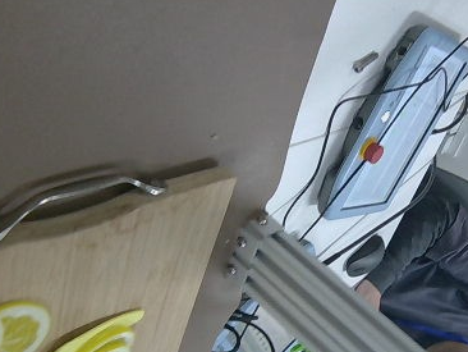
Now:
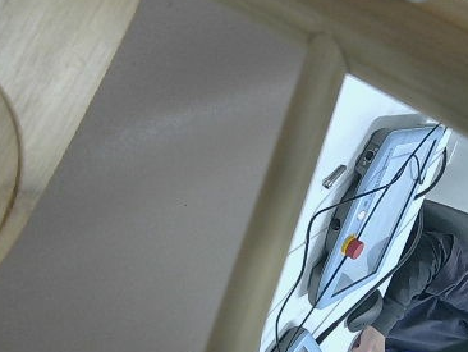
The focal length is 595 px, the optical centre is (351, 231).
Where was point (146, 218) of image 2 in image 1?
out of view
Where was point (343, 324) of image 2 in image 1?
[344, 261]
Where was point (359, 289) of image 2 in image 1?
[368, 217]
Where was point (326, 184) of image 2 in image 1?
[356, 68]
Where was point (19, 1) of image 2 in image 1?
out of view
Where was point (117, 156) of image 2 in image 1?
out of view
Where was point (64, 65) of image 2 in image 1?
out of view
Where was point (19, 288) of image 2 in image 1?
out of view
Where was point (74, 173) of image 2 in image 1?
out of view
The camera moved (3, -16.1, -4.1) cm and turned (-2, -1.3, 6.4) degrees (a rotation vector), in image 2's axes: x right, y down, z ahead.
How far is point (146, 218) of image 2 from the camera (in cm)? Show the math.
Match in image 1: out of view, so can't triangulate
Depth by eye ≈ 31.4 cm
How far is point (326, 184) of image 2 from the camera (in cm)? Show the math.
Match in image 1: (356, 68)
Lens distortion: small
Without the rotation = (356, 68) rotated by (2, 1.3, -6.4) degrees = (350, 45)
Shift in y = 45 - 184 = -139 px
Pixels from centre = 45 - 231 = -186 px
Depth = (focal length * move down - pixels from centre * move ahead) / shift = (595 * (-16.1) - (-186) * (-4.1)) / (-139) = (-9579.5 - 762.6) / (-139) = -10342.1 / (-139) = 74.4 cm
